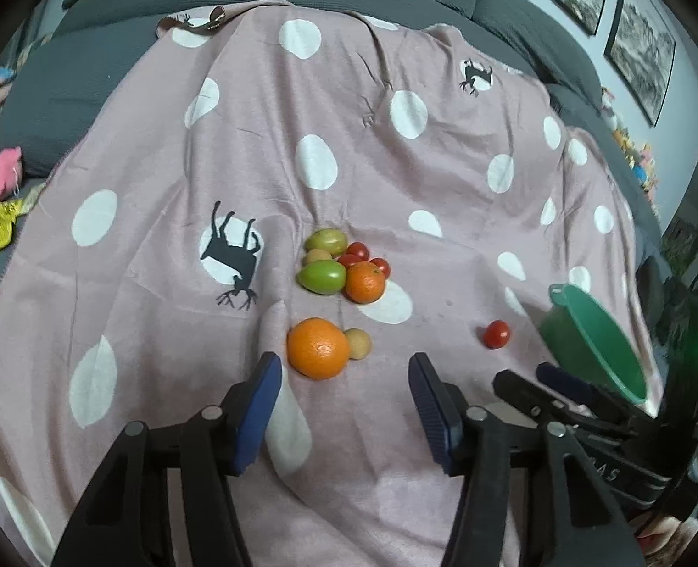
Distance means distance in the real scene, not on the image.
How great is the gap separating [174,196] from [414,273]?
29.7 cm

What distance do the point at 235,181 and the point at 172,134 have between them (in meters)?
0.104

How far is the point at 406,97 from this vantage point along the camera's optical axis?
1.049 ft

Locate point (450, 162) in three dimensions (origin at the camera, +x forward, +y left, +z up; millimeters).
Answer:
(383, -155, 186)

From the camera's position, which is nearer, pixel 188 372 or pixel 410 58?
pixel 188 372

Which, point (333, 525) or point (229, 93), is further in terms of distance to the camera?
point (229, 93)

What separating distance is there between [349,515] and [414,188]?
40.6 centimetres

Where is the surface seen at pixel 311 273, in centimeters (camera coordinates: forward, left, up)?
(26.7, 3.5, 0.9)

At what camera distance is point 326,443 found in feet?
0.541

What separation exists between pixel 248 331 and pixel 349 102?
31.0 cm

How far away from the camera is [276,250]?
25.5 centimetres

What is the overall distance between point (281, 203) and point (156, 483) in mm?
280

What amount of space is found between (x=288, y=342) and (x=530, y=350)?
26.9 cm

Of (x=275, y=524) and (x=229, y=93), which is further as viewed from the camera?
(x=229, y=93)

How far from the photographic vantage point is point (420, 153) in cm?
36.5

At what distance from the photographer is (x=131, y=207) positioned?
216 mm

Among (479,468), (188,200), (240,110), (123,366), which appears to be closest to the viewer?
(479,468)

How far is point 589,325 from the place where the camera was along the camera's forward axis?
1.082 feet

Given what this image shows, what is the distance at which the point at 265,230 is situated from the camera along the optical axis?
0.916 ft

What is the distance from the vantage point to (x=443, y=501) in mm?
140

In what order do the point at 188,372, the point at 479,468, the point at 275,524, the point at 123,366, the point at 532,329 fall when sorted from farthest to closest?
1. the point at 532,329
2. the point at 188,372
3. the point at 123,366
4. the point at 275,524
5. the point at 479,468

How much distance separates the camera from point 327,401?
199mm

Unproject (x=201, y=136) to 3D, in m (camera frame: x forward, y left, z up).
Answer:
(0.234, 0.152, 0.152)
